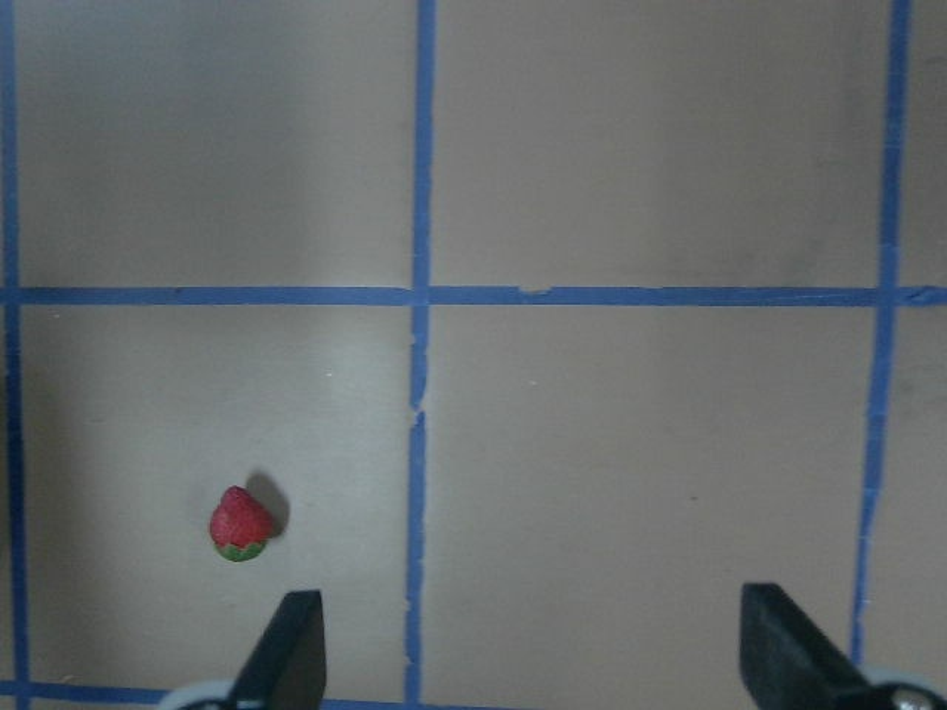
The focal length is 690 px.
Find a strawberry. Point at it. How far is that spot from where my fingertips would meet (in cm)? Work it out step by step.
Where the fingertips would meet: pixel (527, 604), depth ≈ 16.0 cm
Strawberry: pixel (241, 524), depth ≈ 37.3 cm
Forward = object depth − fingertip depth = 37.3 − 16.0 = 21.3 cm
Right of the fingertips ≈ -13.9 cm
Down from the fingertips ≈ 3.3 cm
Distance = √(forward² + right² + down²) = √(21.3² + (-13.9)² + 3.3²) = 25.6 cm
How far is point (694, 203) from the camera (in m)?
0.358
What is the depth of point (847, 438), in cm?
36.2
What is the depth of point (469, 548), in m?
0.382
